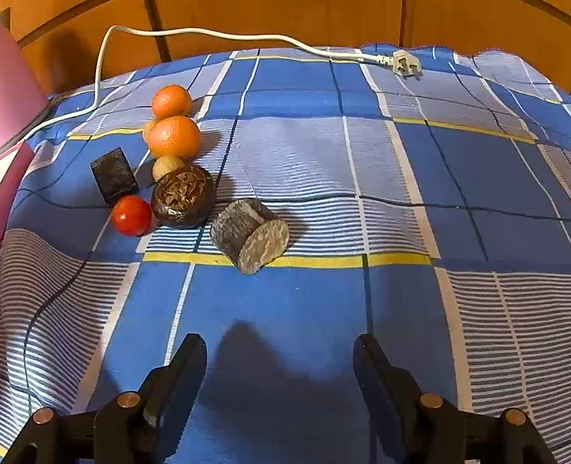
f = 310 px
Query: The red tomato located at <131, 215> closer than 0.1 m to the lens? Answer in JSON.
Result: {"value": false}
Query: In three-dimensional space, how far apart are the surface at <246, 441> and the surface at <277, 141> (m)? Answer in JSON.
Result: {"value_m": 0.204}
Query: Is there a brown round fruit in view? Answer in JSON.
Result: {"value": true}
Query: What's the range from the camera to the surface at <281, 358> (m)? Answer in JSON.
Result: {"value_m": 0.126}
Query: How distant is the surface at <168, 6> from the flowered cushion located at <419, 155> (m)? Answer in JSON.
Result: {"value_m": null}
